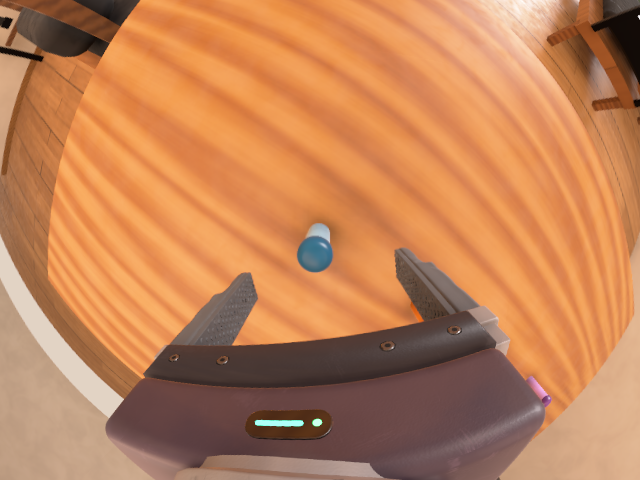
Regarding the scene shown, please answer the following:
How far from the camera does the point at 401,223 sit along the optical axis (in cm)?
23.6

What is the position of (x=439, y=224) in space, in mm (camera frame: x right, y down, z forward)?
(125, -16, 235)

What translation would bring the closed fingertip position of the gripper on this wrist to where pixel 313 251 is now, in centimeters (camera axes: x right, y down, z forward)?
(-0.7, -1.9, -1.5)

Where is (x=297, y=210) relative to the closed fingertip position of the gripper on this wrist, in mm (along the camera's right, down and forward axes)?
(-25, -56, 54)

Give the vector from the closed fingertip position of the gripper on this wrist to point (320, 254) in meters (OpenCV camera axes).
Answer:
(-0.002, -0.017, -0.015)

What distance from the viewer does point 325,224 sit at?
0.240 meters

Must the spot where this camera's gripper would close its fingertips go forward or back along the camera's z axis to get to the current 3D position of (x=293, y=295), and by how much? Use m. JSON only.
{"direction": "forward", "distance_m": 0.076}

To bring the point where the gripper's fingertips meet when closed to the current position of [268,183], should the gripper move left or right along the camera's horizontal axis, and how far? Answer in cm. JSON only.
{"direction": "left", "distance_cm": 5.3}

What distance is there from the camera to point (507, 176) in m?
0.217

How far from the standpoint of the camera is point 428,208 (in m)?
0.231

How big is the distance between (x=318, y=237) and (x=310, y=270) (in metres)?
0.024

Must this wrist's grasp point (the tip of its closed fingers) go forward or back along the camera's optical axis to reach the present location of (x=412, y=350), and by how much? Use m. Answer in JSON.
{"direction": "back", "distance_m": 0.126}

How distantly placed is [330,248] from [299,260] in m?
0.024

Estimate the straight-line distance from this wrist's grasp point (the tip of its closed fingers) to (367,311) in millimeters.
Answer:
107

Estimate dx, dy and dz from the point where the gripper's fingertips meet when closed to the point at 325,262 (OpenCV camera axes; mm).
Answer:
(1, -12, -13)

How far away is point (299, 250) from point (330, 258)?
2.3 cm

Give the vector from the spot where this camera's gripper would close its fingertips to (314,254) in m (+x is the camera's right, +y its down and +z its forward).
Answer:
(-0.006, -0.017, -0.015)

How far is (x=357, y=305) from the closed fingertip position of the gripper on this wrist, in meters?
0.097

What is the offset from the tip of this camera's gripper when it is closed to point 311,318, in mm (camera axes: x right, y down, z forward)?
(-12, 61, 83)

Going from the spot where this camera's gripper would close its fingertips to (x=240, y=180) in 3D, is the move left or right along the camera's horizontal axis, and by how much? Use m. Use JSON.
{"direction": "left", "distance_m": 0.082}
